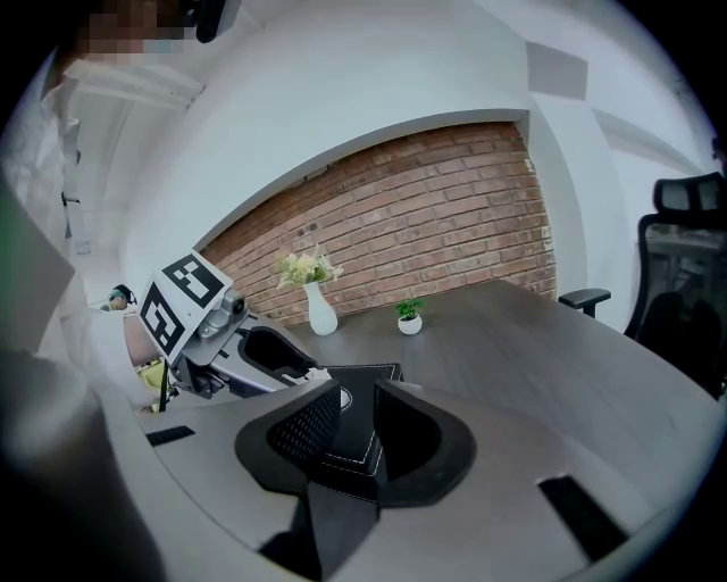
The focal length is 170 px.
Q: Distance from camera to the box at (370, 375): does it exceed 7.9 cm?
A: Yes
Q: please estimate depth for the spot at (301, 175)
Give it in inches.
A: 24.8 in
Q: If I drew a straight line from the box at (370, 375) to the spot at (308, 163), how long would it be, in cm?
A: 75.0 cm
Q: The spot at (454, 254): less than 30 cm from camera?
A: No
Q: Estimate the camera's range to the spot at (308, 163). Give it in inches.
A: 22.1 in
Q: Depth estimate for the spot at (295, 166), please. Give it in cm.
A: 55.8 cm
